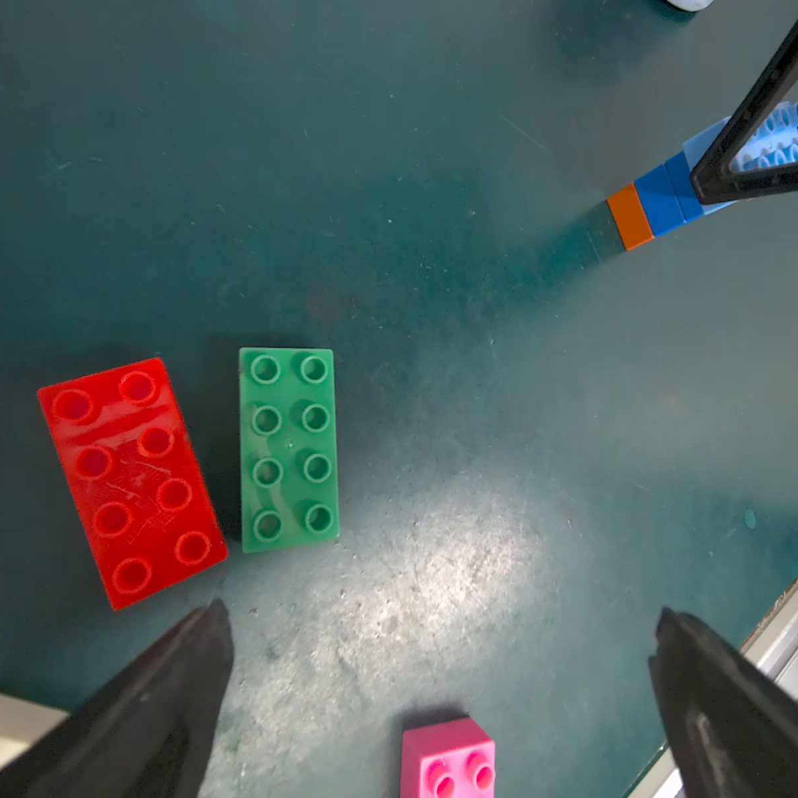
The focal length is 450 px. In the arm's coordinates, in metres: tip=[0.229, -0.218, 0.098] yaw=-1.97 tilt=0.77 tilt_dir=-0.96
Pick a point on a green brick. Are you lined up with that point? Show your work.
Green brick: at (288, 449)
Going straight down, the gripper lands at: (343, 564)
Gap right in the image ~ -0.025 m
Gap up in the image ~ 0.041 m
Image right, in the arm's axes = (cos(yaw), sin(yaw)) = (cos(-1.97), sin(-1.97)) = (-0.389, -0.921)
Image up, in the arm's axes = (-sin(yaw), cos(yaw)) = (0.921, -0.389)
Move = gap right * image right + gap up * image up = -0.025 * (-0.389, -0.921) + 0.041 * (0.921, -0.389) = (0.047, 0.007) m
Target = tip + move = (0.229, -0.218) + (0.047, 0.007) = (0.276, -0.211) m
Length of the move = sqrt(0.047**2 + 0.007**2) = 0.048 m
Lined up (within 0.02 m)? 0.048 >= 0.02, so no
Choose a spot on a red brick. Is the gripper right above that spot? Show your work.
Red brick: at (133, 483)
Going straight down, the gripper lands at: (343, 564)
Gap right in the image ~ -0.067 m
Gap up in the image ~ 0.031 m
Image right, in the arm's axes = (cos(yaw), sin(yaw)) = (cos(-1.97), sin(-1.97)) = (-0.389, -0.921)
Image up, in the arm's axes = (-sin(yaw), cos(yaw)) = (0.921, -0.389)
Move = gap right * image right + gap up * image up = -0.067 * (-0.389, -0.921) + 0.031 * (0.921, -0.389) = (0.055, 0.050) m
Target = tip + move = (0.229, -0.218) + (0.055, 0.050) = (0.284, -0.168) m
Length of the move = sqrt(0.055**2 + 0.050**2) = 0.074 m
Lined up (within 0.02 m)? 0.074 >= 0.02, so no
